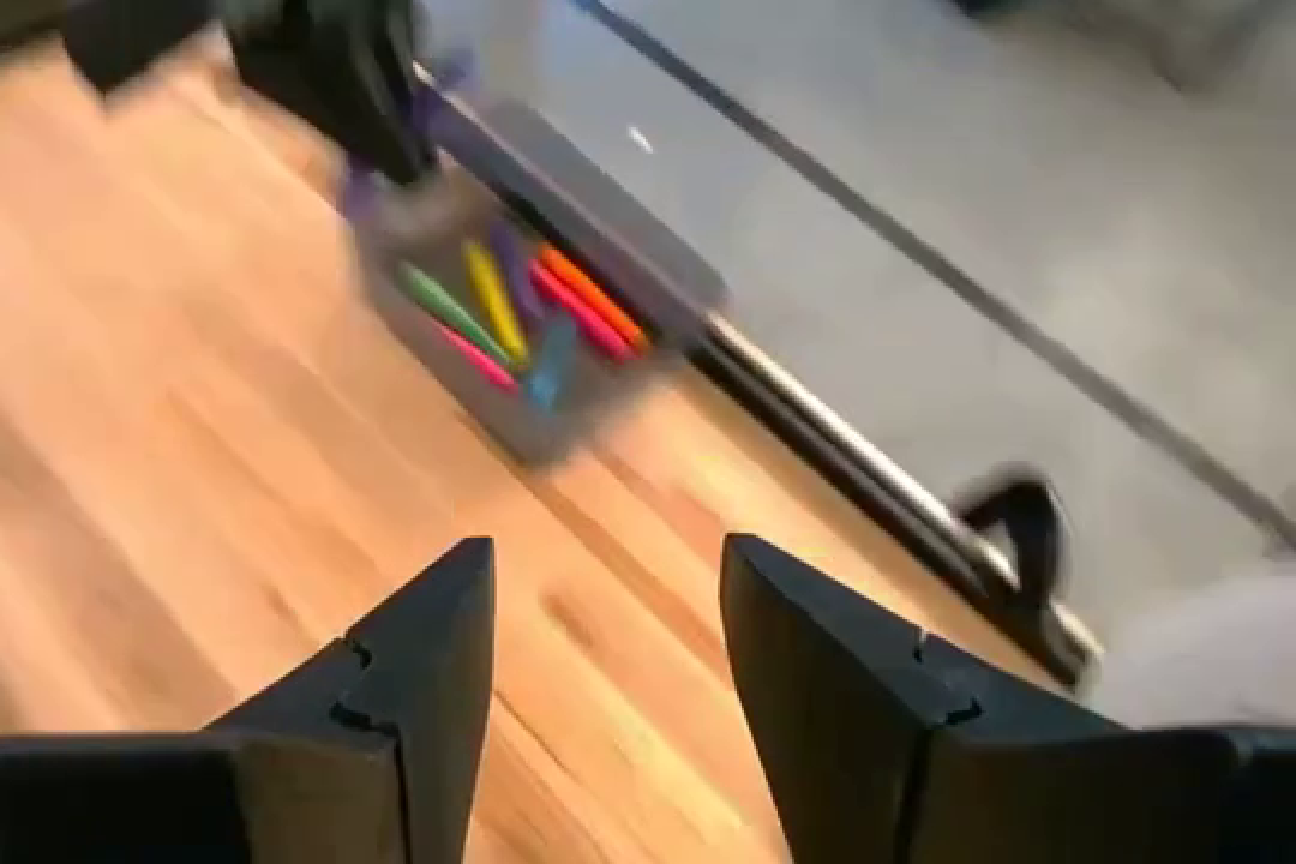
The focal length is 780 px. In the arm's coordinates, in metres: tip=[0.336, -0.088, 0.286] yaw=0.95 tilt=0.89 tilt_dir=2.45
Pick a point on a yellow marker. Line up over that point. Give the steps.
Yellow marker: at (483, 265)
Where the gripper would land: (509, 789)
Gap right in the image ≈ -0.025 m
Gap up in the image ≈ 0.304 m
Image right, in the arm's axes = (cos(yaw), sin(yaw)) = (cos(0.95), sin(0.95)) = (0.582, 0.813)
Image up, in the arm's axes = (-sin(yaw), cos(yaw)) = (-0.813, 0.582)
Move = gap right × image right + gap up × image up = -0.025 × (0.582, 0.813) + 0.304 × (-0.813, 0.582) = (-0.262, 0.157) m
New position = tip + move = (0.336, -0.088) + (-0.262, 0.157) = (0.074, 0.069) m
Length of the move = √((-0.262)² + 0.157²) = 0.305 m
Already lined up (within 0.02 m)? 0.305 ≥ 0.02, so no
